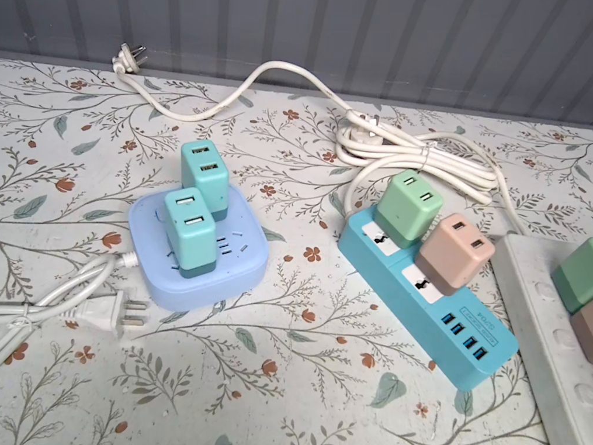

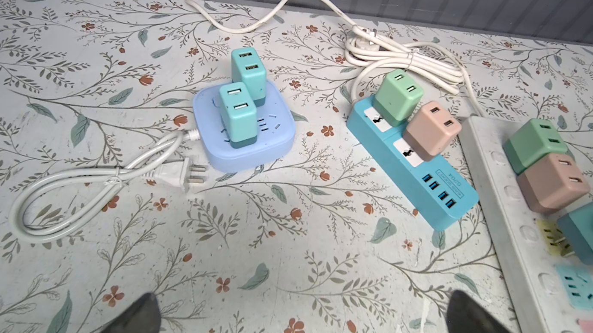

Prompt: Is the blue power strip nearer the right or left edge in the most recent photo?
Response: right

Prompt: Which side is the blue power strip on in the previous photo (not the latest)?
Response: right

